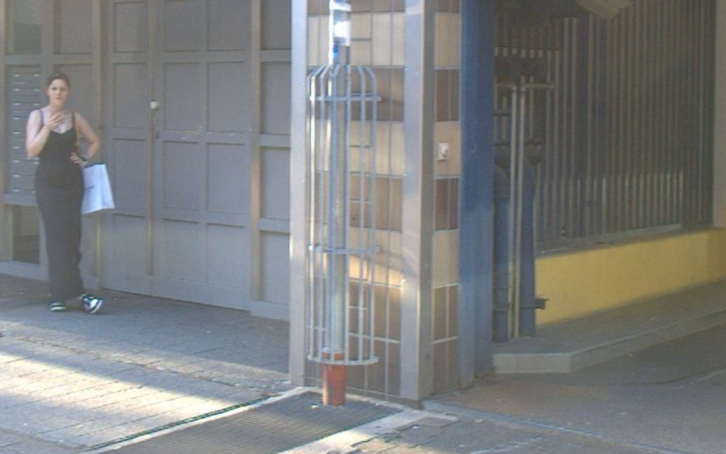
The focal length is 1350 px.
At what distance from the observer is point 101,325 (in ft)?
27.9

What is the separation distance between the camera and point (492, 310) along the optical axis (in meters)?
6.98

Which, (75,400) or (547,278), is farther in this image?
(547,278)

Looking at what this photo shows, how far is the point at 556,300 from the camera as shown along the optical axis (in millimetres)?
8120

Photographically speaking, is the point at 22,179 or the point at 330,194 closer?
the point at 330,194

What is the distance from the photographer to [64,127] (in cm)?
885

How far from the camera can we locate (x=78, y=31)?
10.0m

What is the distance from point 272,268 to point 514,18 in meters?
2.37

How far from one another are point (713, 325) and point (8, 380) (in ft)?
14.1

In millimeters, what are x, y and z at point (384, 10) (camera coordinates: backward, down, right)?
(-6537, -1003, 105)

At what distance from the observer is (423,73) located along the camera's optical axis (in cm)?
641

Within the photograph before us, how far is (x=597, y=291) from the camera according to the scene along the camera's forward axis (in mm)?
8488

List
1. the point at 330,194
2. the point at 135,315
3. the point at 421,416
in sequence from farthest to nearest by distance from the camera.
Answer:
the point at 135,315
the point at 330,194
the point at 421,416

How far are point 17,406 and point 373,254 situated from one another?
1.90 meters

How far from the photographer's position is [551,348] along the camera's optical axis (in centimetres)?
736

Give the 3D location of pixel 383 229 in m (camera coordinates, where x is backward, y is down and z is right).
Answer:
(-6.57, 0.01, 0.09)

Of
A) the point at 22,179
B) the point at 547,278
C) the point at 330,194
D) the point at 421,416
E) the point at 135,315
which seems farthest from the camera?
the point at 22,179

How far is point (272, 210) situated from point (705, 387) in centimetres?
314

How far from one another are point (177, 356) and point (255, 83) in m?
2.13

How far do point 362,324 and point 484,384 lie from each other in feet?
2.31

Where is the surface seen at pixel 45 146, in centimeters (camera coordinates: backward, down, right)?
(-885, -51, -212)

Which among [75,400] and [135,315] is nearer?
[75,400]

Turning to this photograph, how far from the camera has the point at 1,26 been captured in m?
10.6
